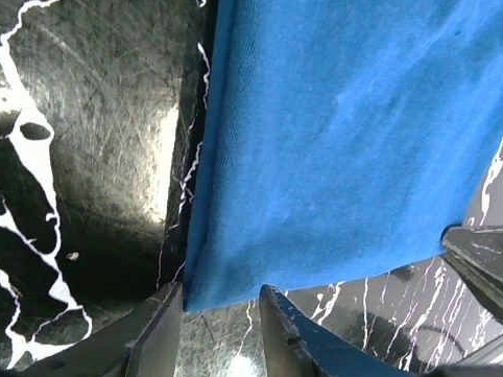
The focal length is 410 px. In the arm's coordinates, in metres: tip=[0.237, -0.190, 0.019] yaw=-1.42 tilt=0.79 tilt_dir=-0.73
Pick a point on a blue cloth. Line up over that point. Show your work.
Blue cloth: pixel (363, 105)
Spot straight below the gripper: (208, 291)
Gap right in the picture ≈ 0.075 m
Gap up in the picture ≈ 0.065 m
Picture right, in the arm's axes = (cos(yaw), sin(yaw)) = (cos(-1.42), sin(-1.42)) = (0.150, -0.989)
Picture up, in the arm's axes = (-sin(yaw), cos(yaw)) = (0.989, 0.150)
Move = gap right · picture right + gap up · picture up = 0.075 · (0.150, -0.989) + 0.065 · (0.989, 0.150) = (0.076, -0.064) m
New position = tip + move = (0.237, -0.190) + (0.076, -0.064) = (0.313, -0.254) m
Length of the move = √(0.076² + (-0.064)²) = 0.099 m
Lined up before moving (within 0.02 m)? 0.099 ≥ 0.02, so no
